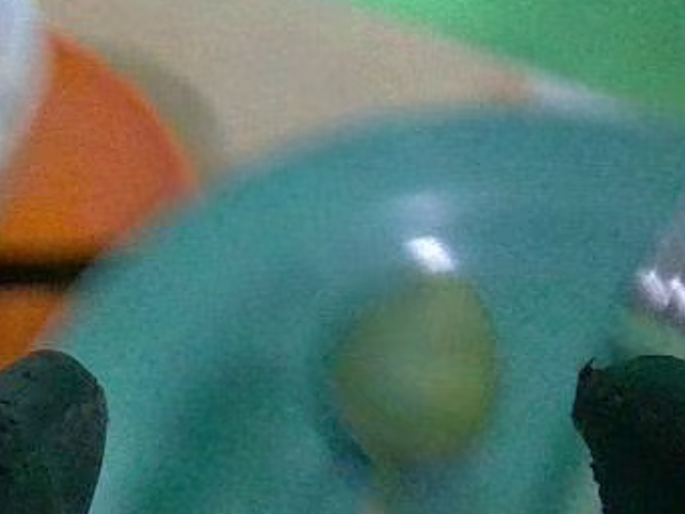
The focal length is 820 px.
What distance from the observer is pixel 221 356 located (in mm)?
165

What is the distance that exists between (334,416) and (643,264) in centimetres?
8.0

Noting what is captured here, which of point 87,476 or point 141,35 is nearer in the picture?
point 87,476

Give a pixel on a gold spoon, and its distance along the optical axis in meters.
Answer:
[414,368], 0.168 meters

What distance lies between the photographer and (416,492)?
0.160 m

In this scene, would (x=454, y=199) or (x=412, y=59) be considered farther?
(x=412, y=59)

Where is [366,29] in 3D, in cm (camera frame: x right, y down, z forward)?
(0.9, -8.1, 30.0)

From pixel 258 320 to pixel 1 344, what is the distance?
6.0 centimetres

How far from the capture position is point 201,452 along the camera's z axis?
155mm

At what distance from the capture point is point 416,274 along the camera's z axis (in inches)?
7.55

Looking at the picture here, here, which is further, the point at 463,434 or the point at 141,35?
the point at 141,35

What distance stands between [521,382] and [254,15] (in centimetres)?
19.0

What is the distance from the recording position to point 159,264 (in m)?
0.166

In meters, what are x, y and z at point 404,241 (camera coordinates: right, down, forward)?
(0.015, -0.003, 0.193)

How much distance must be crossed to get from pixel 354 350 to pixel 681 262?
7.9 centimetres

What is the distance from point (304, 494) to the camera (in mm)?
160

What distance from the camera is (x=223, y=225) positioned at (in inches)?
6.93

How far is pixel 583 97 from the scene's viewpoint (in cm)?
26.3
